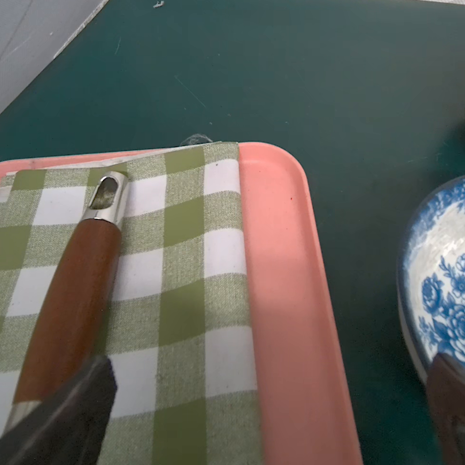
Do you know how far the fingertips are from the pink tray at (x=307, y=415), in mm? 57 millimetres
